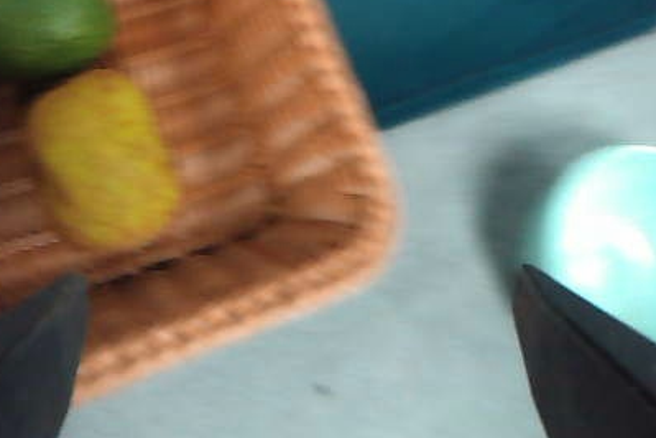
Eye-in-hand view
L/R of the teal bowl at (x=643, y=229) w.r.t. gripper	Right
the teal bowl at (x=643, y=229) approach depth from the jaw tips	25.2 cm
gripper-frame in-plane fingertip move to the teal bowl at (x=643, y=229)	Right by 18.3 cm / down by 13.1 cm
